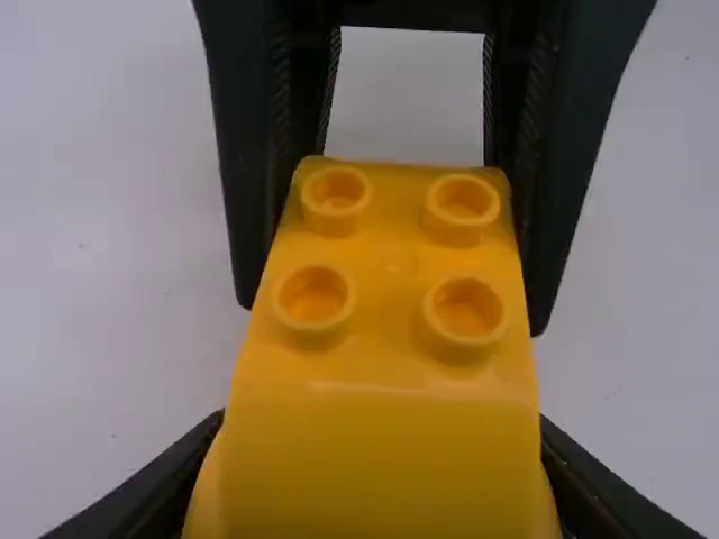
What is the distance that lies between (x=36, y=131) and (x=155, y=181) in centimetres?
5.9

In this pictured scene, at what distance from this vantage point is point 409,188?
0.222 ft

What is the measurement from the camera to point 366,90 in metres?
0.182

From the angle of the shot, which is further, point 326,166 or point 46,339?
point 46,339

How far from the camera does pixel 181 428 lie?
10.1cm

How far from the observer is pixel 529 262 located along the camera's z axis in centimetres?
6.4

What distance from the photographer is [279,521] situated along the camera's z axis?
0.053 meters

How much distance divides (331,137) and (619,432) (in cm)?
13.0

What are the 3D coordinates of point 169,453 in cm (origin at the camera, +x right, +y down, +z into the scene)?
(-3.2, 2.9, 7.0)

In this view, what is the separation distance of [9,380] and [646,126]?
22.4 cm

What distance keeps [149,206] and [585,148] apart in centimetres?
13.2

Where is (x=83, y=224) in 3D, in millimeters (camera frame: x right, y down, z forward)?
(-90, -16, 138)

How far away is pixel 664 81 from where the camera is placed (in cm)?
18.9

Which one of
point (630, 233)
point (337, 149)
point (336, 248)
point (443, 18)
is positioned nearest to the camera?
point (336, 248)

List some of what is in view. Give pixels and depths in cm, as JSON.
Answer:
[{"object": "yellow block", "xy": [393, 349], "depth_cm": 5.2}]

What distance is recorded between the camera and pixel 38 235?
0.442ft

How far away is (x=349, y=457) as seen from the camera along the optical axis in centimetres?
4.8

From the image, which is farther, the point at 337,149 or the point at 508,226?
the point at 337,149
